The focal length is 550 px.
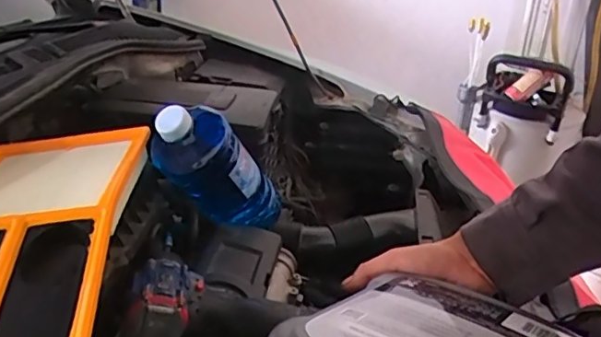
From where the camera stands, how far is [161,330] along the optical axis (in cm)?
51.0

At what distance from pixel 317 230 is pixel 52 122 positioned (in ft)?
1.653

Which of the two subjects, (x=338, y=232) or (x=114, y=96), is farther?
(x=114, y=96)

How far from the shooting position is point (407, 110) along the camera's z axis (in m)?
1.126

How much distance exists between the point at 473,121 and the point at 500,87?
17.6cm

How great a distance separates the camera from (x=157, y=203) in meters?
0.677

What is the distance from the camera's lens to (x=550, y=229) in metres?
0.489

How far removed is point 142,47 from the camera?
113.8 cm

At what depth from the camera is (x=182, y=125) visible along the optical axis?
0.630 metres

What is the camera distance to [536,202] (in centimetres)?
49.2

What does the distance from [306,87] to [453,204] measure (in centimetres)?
43.7

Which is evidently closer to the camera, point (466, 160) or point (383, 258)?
point (383, 258)

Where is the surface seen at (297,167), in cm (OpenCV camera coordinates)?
(-0.7, -0.3, 123.3)

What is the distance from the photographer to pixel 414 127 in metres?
1.127

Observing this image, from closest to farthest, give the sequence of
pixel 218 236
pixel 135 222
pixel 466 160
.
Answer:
pixel 135 222 < pixel 218 236 < pixel 466 160

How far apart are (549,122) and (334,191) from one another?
0.990m

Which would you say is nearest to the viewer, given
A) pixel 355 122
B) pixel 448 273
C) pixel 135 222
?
pixel 448 273

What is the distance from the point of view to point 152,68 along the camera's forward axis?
1.150m

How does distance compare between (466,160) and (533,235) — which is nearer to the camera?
(533,235)

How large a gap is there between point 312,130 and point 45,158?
2.353 ft

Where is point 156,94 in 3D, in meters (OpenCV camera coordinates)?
(-0.270, -0.139, 1.025)

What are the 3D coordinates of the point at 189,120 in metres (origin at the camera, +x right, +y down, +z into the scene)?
(-0.129, -0.056, 0.639)

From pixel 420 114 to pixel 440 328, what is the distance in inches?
29.66
